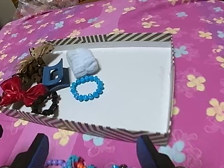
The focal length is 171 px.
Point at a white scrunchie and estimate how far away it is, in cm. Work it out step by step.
Pixel: (83, 63)
Endpoints: (69, 66), (95, 57)
Apparent size = sqrt((95 - 69)^2 + (66 - 57)^2) = 28 px
Physical size ≈ 5.4 cm
Depth = focal length * physical size / apparent size = 171 * 5.4 / 28 = 33.0 cm
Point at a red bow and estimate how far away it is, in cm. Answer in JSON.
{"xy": [21, 92], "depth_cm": 33.4}
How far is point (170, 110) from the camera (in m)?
0.199
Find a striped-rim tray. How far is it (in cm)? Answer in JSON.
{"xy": [87, 128], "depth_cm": 22.9}
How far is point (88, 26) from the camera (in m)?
0.523
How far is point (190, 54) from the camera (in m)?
0.297
